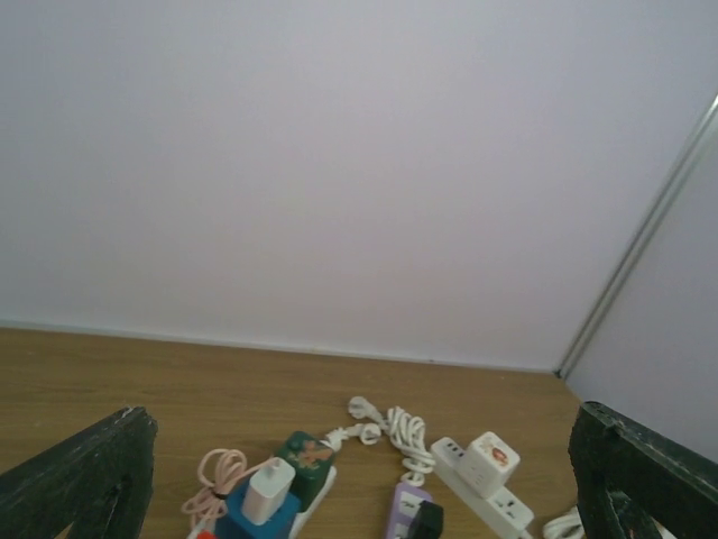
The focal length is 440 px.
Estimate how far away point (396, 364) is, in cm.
88.4
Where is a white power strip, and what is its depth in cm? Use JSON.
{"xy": [507, 515], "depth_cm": 57.7}
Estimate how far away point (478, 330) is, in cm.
96.0
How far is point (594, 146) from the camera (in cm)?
81.7
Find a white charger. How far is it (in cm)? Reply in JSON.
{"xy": [487, 465], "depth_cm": 57.6}
